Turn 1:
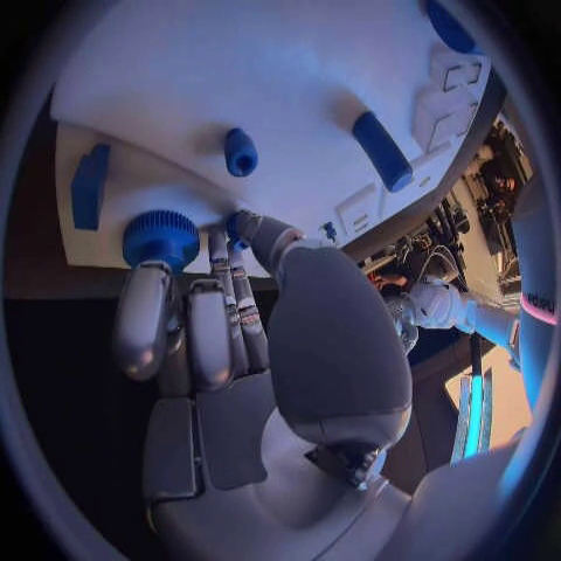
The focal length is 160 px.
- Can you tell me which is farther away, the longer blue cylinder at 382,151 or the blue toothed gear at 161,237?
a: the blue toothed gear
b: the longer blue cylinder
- a
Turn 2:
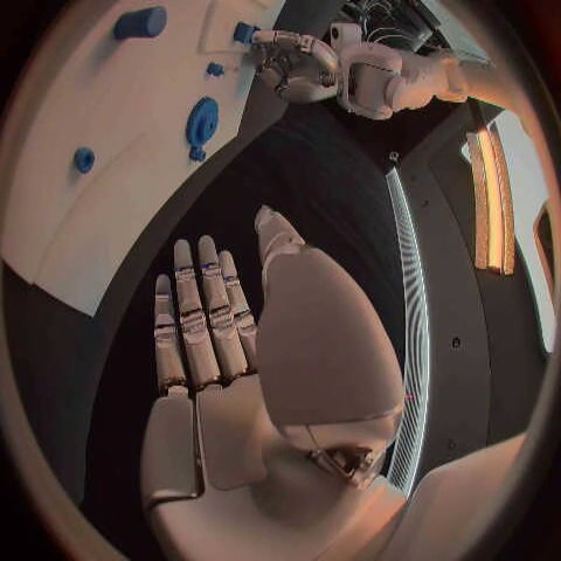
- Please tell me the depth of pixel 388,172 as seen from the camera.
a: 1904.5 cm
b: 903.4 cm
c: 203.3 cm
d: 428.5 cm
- c
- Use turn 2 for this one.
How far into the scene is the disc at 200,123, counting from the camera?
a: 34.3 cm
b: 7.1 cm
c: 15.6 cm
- c
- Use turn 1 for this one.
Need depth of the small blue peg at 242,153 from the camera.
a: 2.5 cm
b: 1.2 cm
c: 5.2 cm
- c
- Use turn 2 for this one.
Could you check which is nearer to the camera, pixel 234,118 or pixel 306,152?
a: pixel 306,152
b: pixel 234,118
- b
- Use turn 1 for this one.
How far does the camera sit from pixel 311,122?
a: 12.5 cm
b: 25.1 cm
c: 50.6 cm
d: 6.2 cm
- d
